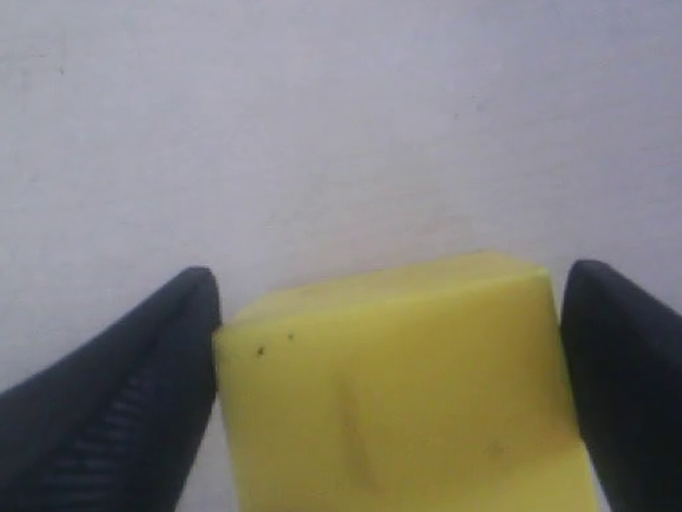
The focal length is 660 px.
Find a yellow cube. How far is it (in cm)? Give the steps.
Location: (398, 404)
Endpoints: (232, 452), (568, 391)
Size in the image = √((568 − 232)² + (452 − 391)²) = 341 px
Real size ≈ 5.6 cm
Depth = focal length × real size / size in the image = 660 × 5.6 / 341 = 10.8 cm
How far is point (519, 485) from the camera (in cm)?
10.9
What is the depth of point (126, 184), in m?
0.174
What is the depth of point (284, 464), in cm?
10.9
